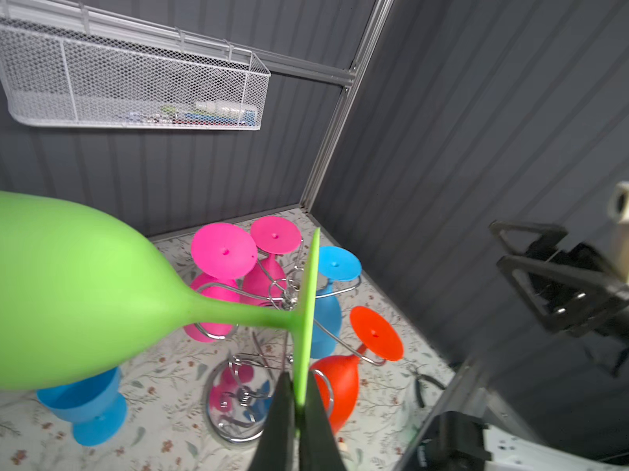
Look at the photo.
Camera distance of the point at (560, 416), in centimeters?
around 67.0 cm
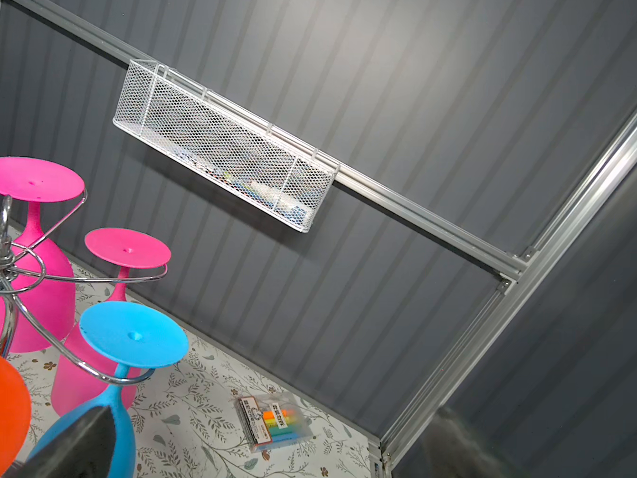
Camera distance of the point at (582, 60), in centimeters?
around 56.6 cm
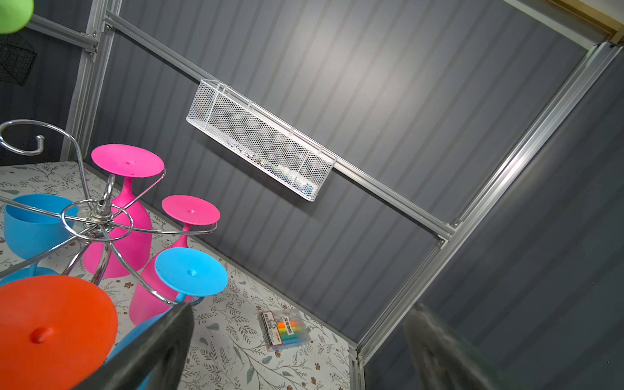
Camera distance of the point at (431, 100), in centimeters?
around 56.0 cm
